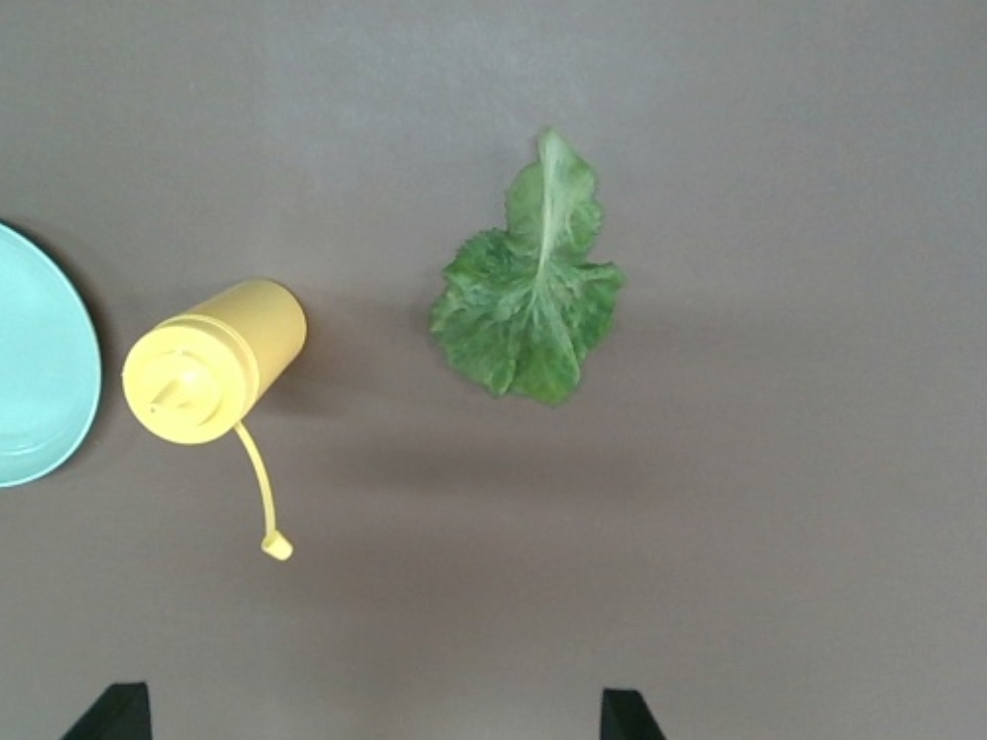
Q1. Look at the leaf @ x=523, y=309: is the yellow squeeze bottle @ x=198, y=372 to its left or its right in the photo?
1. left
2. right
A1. 1.

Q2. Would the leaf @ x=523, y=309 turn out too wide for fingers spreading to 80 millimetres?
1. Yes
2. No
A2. 1.

